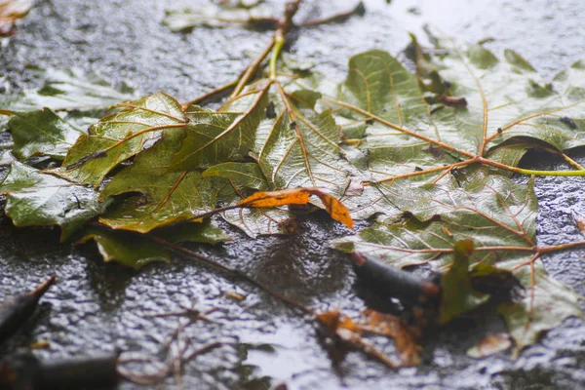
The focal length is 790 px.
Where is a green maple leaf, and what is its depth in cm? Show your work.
Position in the image: (147, 247)
Endpoints: (75, 243), (227, 235)
Apparent span = √((227 − 75)² + (243 − 235)²) = 152 px
Real span ≈ 6.2 cm
Distance from the camera = focal length × real span / apparent span = 790 × 6.2 / 152 = 32.2 cm
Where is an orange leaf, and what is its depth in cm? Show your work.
Position in the image: (299, 200)
Endpoints: (238, 203), (348, 210)
Apparent span = √((348 − 238)² + (210 − 203)²) = 110 px
Real span ≈ 4.5 cm
Distance from the camera = focal length × real span / apparent span = 790 × 4.5 / 110 = 32.3 cm
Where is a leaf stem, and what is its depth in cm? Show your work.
Position in the image: (252, 69)
Endpoints: (230, 97), (273, 37)
Apparent span = √((273 − 230)² + (97 − 37)²) = 74 px
Real span ≈ 4.1 cm
Distance from the camera = focal length × real span / apparent span = 790 × 4.1 / 74 = 43.8 cm
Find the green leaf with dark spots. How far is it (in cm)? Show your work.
Position in the image: (121, 137)
Endpoints: (59, 175), (177, 101)
Apparent span = √((177 − 59)² + (175 − 101)²) = 139 px
Real span ≈ 6.2 cm
Distance from the camera = focal length × real span / apparent span = 790 × 6.2 / 139 = 35.2 cm
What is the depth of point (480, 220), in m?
0.326
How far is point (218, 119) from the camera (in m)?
0.362
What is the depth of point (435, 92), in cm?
41.8
